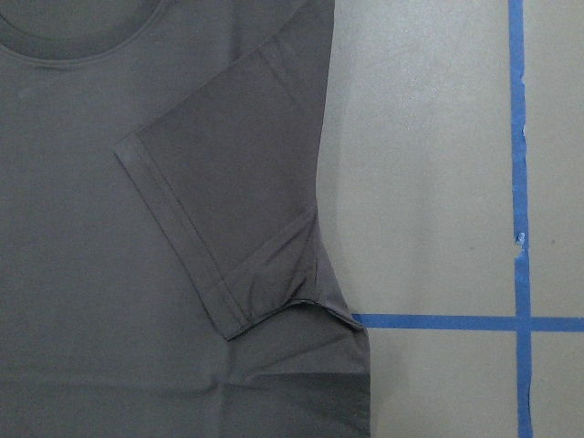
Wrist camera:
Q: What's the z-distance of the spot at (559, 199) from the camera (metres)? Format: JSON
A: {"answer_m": 0.295}
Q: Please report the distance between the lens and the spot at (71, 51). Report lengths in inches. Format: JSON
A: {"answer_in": 13.6}
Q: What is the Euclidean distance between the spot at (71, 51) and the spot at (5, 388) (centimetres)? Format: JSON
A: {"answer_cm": 27.5}
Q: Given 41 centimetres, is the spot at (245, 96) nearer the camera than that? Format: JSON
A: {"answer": true}
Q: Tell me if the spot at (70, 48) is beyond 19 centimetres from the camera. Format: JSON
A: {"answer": true}
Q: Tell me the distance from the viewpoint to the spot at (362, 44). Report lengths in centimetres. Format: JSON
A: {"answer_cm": 31.9}
